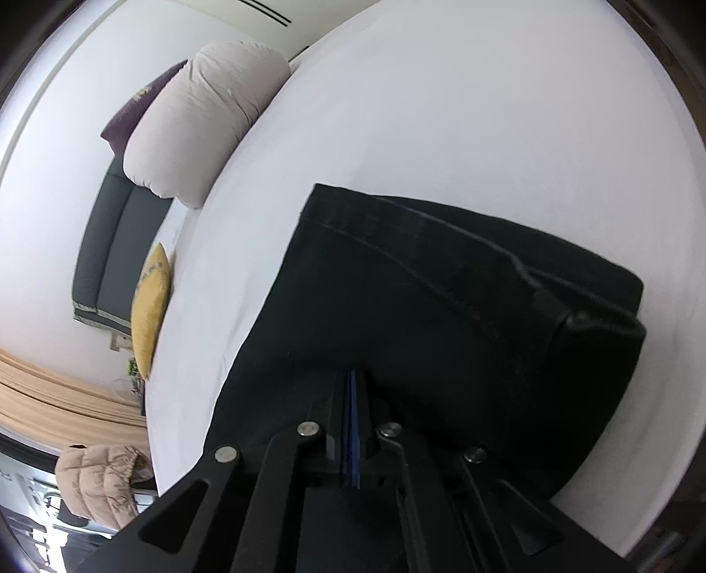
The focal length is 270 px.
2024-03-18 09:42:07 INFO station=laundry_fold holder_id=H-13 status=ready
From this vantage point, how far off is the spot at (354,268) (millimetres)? 153
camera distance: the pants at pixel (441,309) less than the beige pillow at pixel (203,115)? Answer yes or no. yes
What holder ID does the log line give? H-13
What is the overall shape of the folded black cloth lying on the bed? It is roughly a four-sided shape with a slightly rounded corner.
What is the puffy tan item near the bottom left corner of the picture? A puffer jacket
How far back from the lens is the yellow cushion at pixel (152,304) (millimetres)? 713
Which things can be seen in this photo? There is a bed with a white sheet, folded black clothing, pillows, a yellow cushion, a dark headboard, a curtain, a tan jacket and a black gripper.
